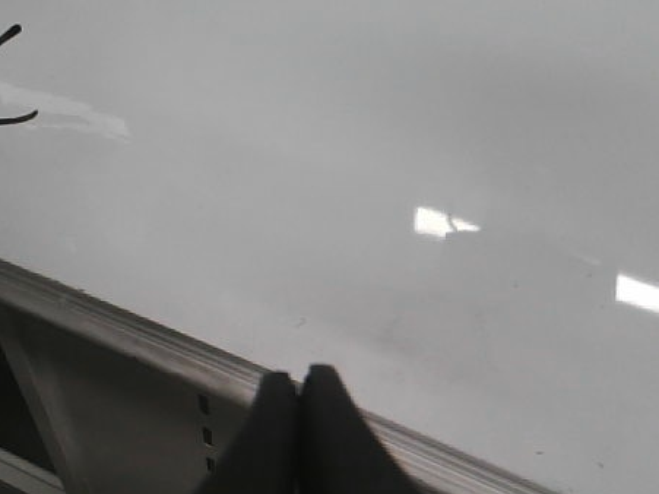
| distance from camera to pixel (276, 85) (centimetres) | 30 |
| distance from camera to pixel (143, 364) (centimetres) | 32 |
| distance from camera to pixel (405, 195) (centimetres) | 29 |
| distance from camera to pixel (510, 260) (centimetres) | 29 |
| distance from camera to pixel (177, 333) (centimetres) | 32 |
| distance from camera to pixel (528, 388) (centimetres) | 29 |
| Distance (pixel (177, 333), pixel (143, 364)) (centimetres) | 2 |
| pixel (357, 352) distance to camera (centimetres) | 30 |
